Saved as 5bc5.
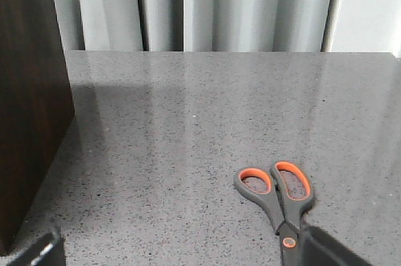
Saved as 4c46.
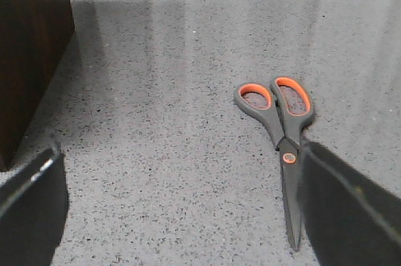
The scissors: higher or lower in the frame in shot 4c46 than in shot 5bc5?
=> Higher.
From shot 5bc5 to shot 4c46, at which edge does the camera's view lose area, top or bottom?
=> Top.
